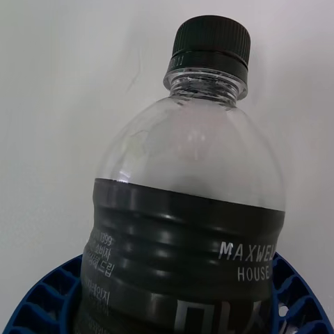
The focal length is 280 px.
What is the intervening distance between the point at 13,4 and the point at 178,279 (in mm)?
197

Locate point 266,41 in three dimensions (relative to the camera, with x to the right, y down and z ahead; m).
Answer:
(0.051, -0.064, 0.138)

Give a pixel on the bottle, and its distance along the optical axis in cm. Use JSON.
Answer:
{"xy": [187, 215], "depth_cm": 7.7}

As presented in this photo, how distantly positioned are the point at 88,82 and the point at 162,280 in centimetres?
12.1

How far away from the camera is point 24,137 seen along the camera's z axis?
0.161 meters

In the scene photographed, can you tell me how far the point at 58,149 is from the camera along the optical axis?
6.13 inches

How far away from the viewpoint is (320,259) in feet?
0.406

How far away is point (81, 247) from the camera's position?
0.147 metres

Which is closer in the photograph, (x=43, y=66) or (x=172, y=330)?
(x=172, y=330)

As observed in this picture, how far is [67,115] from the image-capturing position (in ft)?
0.514

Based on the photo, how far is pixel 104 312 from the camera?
0.268 feet

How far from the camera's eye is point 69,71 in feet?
0.523

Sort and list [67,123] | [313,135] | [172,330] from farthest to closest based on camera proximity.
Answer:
[67,123] → [313,135] → [172,330]

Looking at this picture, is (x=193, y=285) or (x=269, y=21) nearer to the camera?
(x=193, y=285)

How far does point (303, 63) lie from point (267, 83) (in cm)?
1.9

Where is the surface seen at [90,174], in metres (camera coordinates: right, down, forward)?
(-0.042, 0.004, 0.150)

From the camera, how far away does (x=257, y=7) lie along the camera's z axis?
141mm

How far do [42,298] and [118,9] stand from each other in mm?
153
